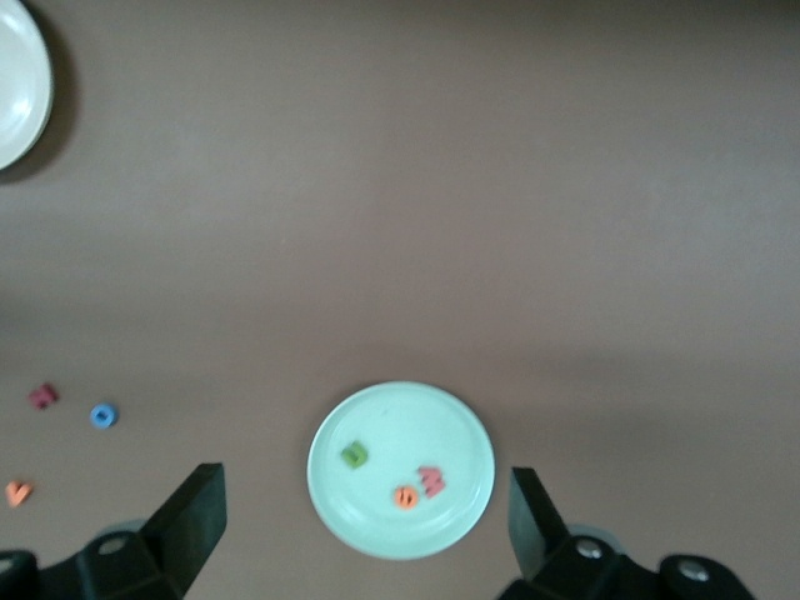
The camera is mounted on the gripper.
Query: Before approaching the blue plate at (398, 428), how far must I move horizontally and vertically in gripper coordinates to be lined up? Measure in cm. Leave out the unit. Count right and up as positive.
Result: +0.9, -11.8
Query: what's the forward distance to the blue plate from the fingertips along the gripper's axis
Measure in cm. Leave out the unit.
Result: 35.0
